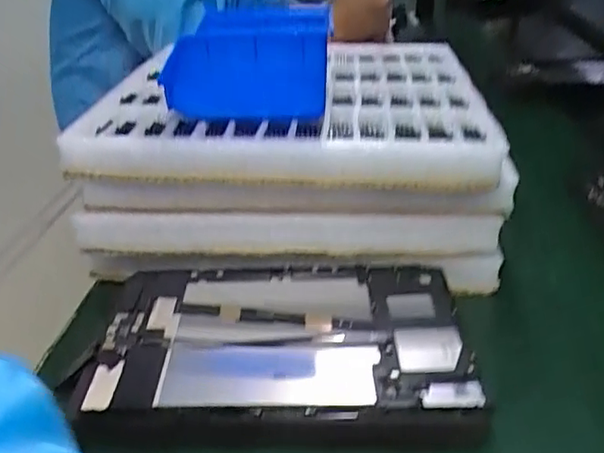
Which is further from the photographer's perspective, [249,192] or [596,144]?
[596,144]

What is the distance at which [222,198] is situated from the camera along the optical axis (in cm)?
45.6

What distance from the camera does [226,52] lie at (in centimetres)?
50.4

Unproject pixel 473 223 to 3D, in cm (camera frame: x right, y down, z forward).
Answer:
(12.7, -0.2, 45.3)

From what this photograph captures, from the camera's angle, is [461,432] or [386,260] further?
[386,260]

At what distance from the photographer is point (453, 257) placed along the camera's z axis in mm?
462

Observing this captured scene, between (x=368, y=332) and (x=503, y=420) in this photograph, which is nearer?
(x=503, y=420)

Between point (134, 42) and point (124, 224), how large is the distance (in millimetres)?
507

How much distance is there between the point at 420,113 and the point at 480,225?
112 mm

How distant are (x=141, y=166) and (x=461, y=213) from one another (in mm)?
242

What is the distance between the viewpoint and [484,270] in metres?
0.457

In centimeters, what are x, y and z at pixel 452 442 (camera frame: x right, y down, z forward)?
(8.5, 12.3, 34.6)

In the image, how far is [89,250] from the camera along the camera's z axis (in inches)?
19.05

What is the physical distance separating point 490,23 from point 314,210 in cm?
151.4

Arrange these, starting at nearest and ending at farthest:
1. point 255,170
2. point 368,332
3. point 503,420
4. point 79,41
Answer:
point 503,420, point 368,332, point 255,170, point 79,41

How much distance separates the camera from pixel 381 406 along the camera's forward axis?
1.136 feet

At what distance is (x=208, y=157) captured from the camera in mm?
445

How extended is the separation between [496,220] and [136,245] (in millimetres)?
276

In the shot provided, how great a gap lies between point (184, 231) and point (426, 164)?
0.189 metres

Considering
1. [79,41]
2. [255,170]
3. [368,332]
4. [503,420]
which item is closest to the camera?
[503,420]

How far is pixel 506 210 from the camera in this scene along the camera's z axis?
17.64 inches

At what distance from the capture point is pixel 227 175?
450mm

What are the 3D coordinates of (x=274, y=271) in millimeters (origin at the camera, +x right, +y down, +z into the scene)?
(-21, 35, 463)
